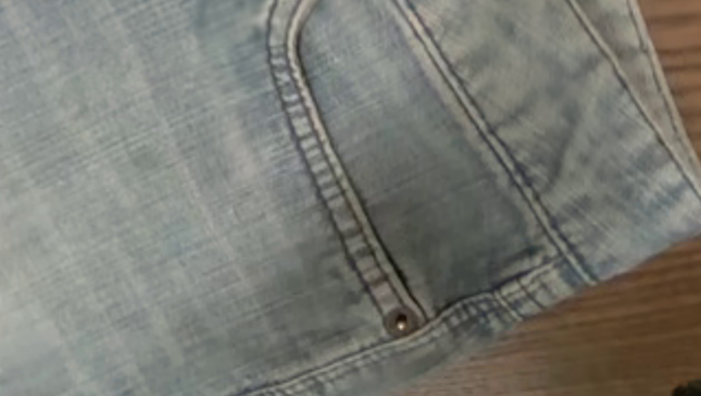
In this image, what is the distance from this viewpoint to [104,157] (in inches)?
9.07

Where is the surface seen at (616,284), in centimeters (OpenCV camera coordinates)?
(8.0, 2.6, 21.9)

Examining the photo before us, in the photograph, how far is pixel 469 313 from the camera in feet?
0.723

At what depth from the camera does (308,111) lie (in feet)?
0.721

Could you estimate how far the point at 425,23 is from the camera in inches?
8.28

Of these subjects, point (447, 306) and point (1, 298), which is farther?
point (1, 298)

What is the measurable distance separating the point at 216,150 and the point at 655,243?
0.132 m

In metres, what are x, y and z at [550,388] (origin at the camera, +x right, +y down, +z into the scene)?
(0.062, 0.059, 0.227)

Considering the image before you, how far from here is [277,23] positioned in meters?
0.216

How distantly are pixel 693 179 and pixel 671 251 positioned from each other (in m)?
0.032

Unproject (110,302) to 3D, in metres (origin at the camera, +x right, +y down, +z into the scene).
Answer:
(-0.080, 0.035, 0.238)

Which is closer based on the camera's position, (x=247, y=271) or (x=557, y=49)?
(x=557, y=49)

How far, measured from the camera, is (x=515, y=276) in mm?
214

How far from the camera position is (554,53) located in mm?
207

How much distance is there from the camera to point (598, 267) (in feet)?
0.672

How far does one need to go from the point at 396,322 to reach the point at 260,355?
4.6cm

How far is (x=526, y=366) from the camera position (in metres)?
0.227

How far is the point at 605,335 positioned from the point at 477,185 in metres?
0.061

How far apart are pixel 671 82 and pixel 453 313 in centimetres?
9.3

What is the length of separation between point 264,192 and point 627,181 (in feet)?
0.351
